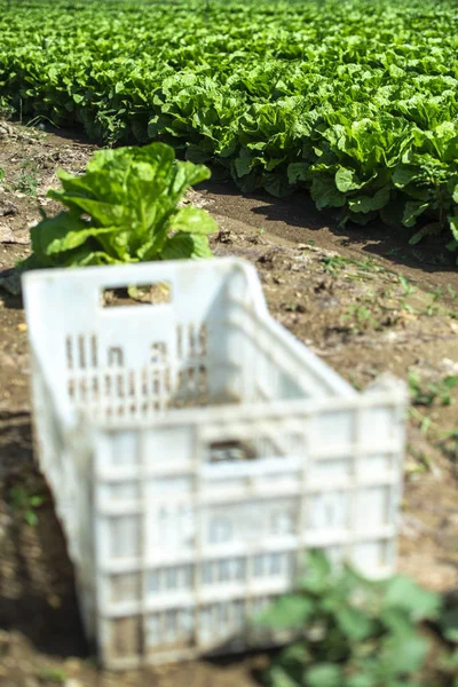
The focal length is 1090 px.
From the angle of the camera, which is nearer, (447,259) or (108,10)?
(447,259)

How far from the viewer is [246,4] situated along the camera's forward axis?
104 feet

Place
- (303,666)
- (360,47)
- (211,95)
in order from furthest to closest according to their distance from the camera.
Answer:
(360,47) > (211,95) > (303,666)

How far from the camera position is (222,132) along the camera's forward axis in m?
8.73

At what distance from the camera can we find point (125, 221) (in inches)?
207

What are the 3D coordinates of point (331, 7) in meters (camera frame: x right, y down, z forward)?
(2.48, -8.13, 26.36)

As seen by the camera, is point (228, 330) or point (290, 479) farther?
point (228, 330)

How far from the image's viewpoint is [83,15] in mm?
24656

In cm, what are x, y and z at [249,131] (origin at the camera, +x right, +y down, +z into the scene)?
(15, -162, 829)

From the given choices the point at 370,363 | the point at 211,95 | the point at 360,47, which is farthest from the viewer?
the point at 360,47

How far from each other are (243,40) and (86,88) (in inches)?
141

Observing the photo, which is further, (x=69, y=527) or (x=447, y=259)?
(x=447, y=259)

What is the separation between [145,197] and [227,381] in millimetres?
1609

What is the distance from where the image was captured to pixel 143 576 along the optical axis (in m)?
2.69

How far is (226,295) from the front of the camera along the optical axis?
12.5 feet

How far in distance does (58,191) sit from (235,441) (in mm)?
2014

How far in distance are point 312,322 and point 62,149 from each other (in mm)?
5765

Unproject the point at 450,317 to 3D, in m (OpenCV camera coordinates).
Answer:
(1.10, -0.13, 5.40)

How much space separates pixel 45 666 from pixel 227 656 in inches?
18.2

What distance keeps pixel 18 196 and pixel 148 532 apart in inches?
225

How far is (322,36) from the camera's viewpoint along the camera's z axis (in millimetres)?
16000

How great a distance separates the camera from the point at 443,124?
6.88 metres

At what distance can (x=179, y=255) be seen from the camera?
17.9ft
